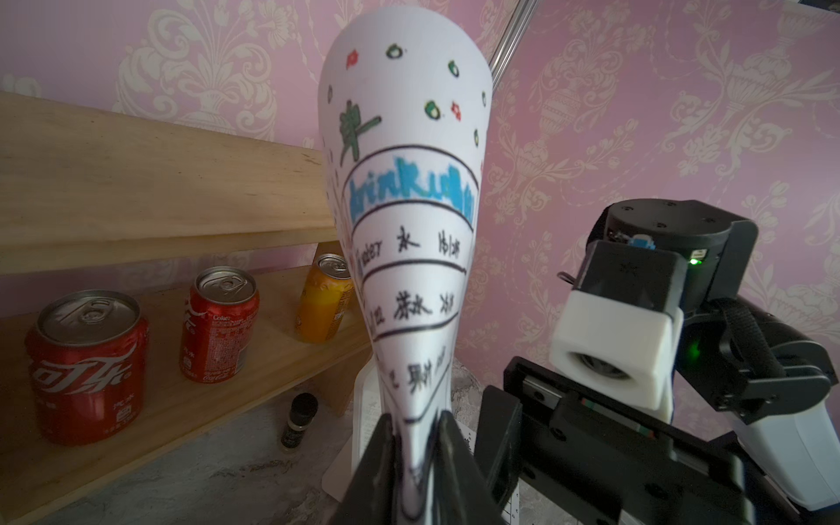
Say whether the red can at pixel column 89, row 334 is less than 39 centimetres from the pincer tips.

yes

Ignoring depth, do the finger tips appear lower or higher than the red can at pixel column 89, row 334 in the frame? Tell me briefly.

The finger tips are lower in the frame.

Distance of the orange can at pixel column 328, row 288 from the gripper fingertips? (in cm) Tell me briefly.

Around 31.4 centimetres, I'd say.

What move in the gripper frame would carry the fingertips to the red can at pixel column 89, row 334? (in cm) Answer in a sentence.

It's 23.7 centimetres to the left, 5.4 centimetres down and 10.4 centimetres forward.

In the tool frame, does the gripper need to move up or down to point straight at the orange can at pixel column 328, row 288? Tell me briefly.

Shift down.

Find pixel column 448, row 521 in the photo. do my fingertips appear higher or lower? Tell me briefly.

In the photo, the fingertips appear higher than pixel column 448, row 521.

